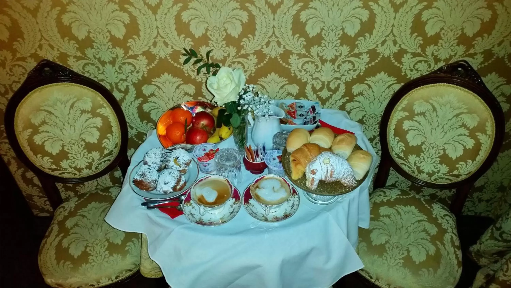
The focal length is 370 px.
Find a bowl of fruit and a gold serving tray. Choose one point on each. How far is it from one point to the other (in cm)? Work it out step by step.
Bowl of fruit: pixel (191, 126), depth ≈ 113.0 cm
Gold serving tray: pixel (322, 184), depth ≈ 92.2 cm
Offset in the image plane ≈ 38.9 cm
Depth offset = 113.0 − 92.2 = 20.8 cm
Distance = √(offset in the image plane² + depth offset²) = √(38.9² + 20.8²) = 44.1 cm
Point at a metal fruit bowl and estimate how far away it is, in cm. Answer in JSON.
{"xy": [193, 110], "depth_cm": 123.7}
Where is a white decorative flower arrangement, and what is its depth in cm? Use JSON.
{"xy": [231, 94], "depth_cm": 93.9}
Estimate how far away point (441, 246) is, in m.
1.137
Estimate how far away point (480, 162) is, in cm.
117.6
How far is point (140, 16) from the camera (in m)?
1.190
